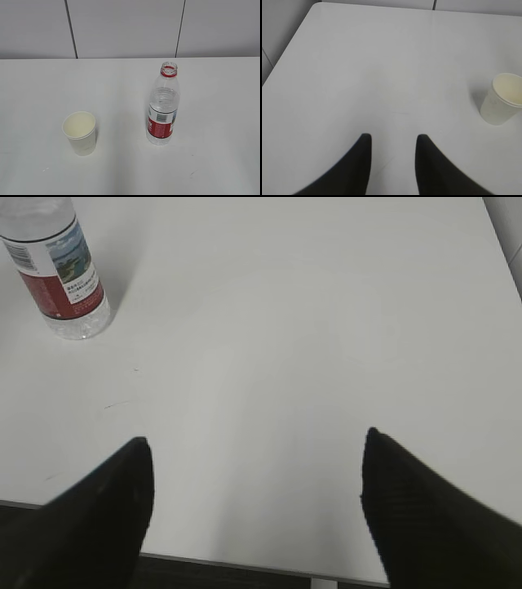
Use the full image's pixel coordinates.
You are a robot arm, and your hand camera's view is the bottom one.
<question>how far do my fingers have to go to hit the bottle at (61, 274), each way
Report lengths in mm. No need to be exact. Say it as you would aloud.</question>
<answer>left: one hundred sixty-eight millimetres, then up: ten millimetres, then forward: two hundred sixty-four millimetres</answer>
